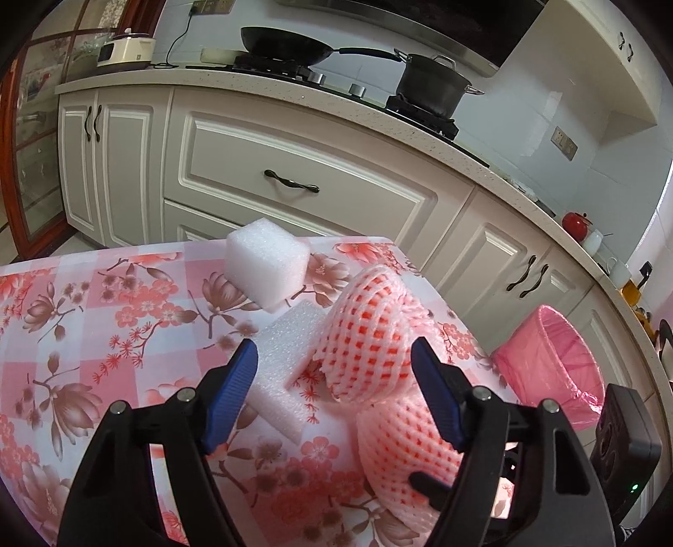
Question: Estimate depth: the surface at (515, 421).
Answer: Roughly 2.3 inches.

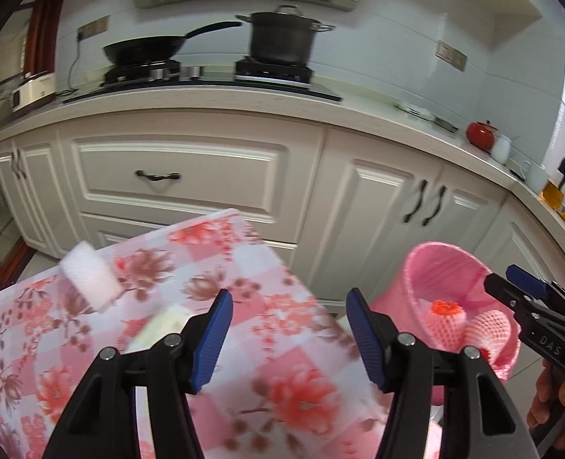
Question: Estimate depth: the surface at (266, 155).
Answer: Roughly 18.8 inches.

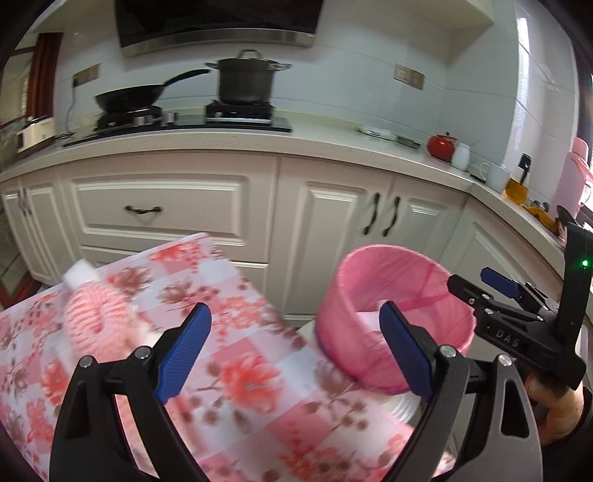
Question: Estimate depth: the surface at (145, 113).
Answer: Roughly 23.6 inches.

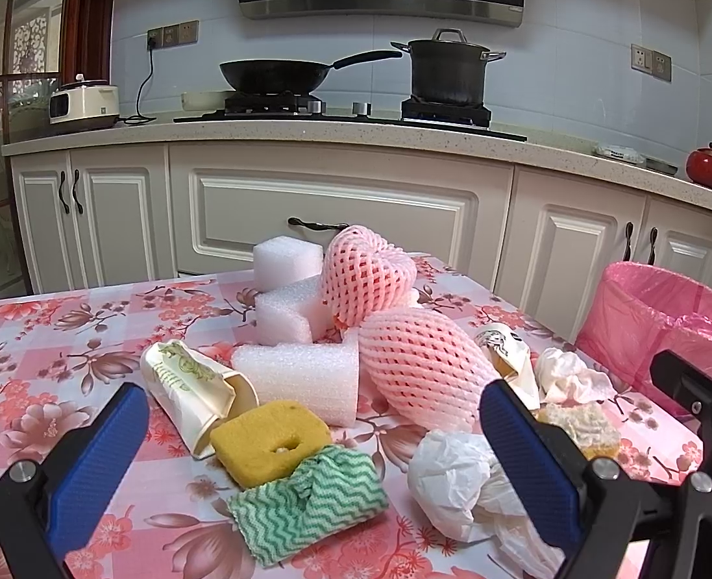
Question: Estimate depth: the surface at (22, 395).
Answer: Roughly 9.8 inches.

